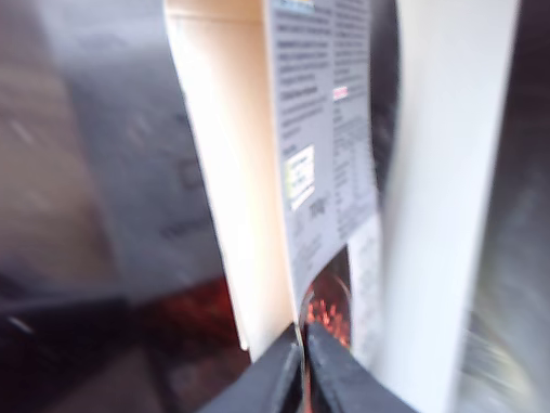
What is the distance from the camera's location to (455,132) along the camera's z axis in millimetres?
255

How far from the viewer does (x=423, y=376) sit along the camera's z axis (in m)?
0.250

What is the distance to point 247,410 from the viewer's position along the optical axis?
0.276ft

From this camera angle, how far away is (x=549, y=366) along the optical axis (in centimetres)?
36.4

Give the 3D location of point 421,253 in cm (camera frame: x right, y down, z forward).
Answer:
(7.9, 2.5, 26.0)

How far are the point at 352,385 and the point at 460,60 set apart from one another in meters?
0.213

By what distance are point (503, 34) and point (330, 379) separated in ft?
0.709

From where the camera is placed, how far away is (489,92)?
245 millimetres

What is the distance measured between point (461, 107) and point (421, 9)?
0.214 feet

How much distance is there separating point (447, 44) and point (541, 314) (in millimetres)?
235

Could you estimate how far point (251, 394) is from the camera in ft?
0.295

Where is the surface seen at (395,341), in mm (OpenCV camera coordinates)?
(66, 75, 263)

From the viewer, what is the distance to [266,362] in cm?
10.4

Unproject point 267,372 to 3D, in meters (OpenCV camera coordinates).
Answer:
(-0.001, 0.034, 0.099)

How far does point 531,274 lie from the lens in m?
0.383

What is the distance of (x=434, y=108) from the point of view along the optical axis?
26.3cm

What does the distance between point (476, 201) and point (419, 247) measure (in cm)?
3.8

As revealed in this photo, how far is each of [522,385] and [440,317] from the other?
0.579 ft
